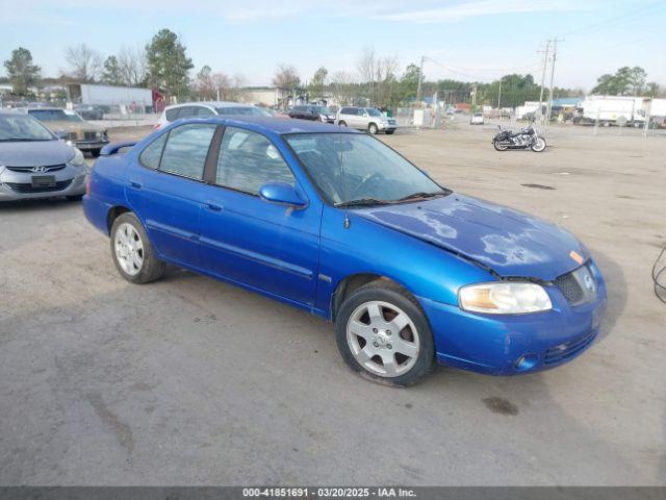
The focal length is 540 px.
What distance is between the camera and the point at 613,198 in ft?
36.3

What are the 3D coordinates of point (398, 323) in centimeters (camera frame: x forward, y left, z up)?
(327, -39, -44)

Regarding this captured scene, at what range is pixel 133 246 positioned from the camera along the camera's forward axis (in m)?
4.99

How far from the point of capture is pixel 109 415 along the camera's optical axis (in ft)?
9.87

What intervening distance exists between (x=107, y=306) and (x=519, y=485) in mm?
3481

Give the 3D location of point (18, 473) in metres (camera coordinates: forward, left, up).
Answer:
(2.53, 1.47, -1.04)

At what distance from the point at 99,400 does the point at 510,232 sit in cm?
278

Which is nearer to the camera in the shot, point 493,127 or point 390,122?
point 390,122

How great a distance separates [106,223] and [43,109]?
13429 mm

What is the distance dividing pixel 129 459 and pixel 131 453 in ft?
0.16

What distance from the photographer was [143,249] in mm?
4871

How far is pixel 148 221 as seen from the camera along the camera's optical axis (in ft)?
15.4

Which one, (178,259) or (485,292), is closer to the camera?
(485,292)

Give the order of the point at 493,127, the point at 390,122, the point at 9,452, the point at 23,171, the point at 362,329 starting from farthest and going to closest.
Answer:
1. the point at 493,127
2. the point at 390,122
3. the point at 23,171
4. the point at 362,329
5. the point at 9,452

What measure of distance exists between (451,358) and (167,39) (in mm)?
82242

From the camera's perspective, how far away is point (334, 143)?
439 cm

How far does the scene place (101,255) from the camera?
19.7 ft

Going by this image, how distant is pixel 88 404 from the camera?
3100mm

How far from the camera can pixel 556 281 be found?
3.23 meters

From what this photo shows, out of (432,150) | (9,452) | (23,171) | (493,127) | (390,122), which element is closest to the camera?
(9,452)

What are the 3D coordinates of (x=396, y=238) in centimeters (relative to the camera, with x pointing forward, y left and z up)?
(329, -39, 7)

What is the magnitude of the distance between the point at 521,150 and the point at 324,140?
22.5 meters

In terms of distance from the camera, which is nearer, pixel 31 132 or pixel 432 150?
pixel 31 132
